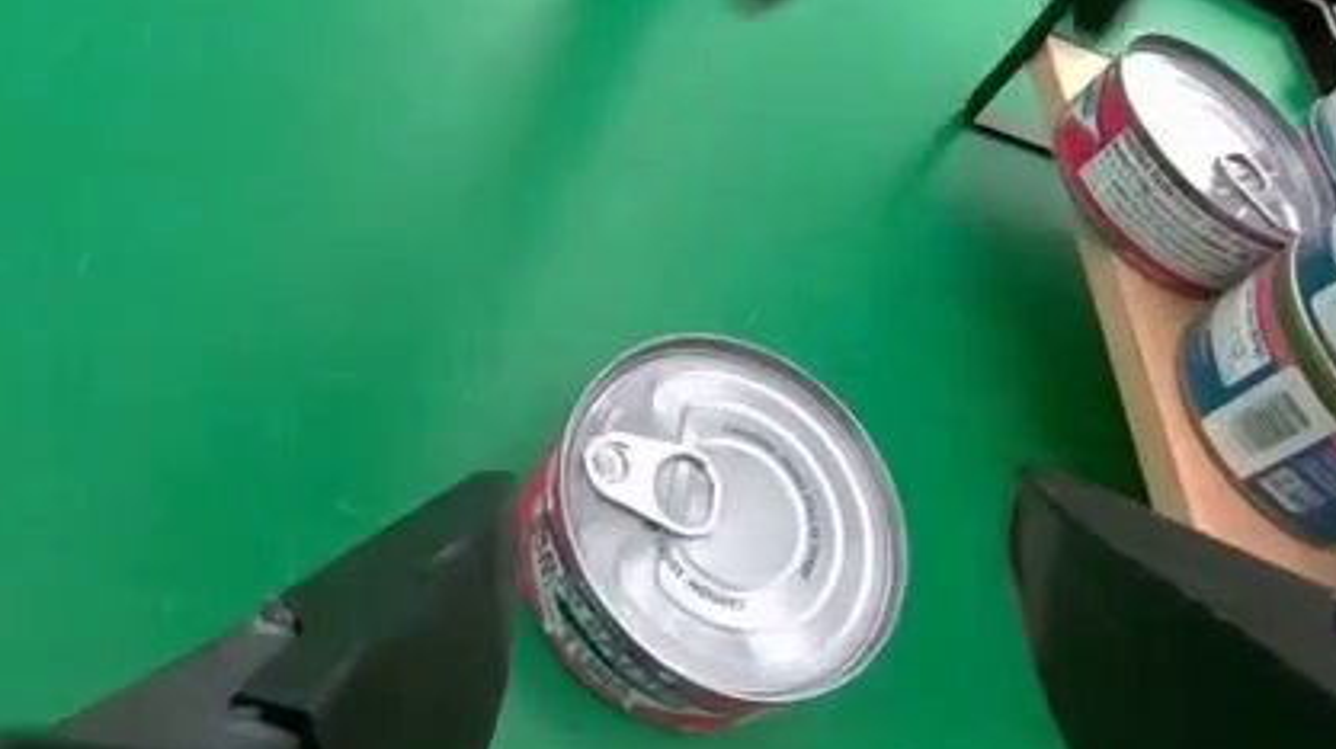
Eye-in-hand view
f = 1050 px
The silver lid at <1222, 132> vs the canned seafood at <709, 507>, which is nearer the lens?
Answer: The canned seafood.
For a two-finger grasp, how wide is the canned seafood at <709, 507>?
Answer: Roughly 3.2 in.
